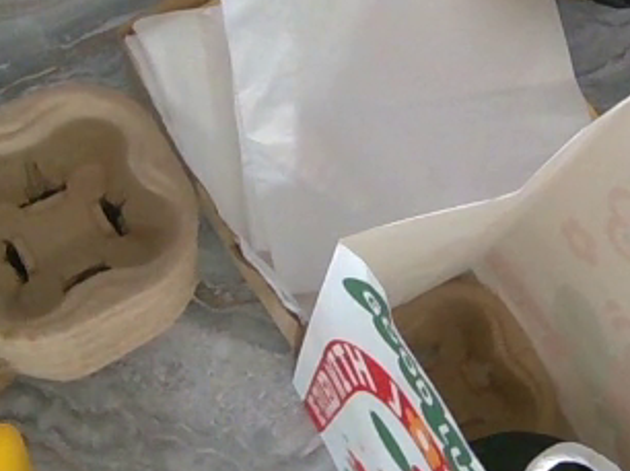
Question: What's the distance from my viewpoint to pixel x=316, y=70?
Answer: about 18.9 in

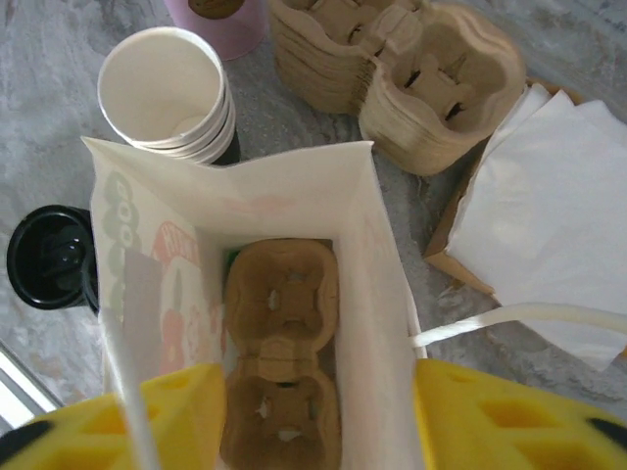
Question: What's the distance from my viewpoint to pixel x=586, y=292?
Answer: about 13.6 in

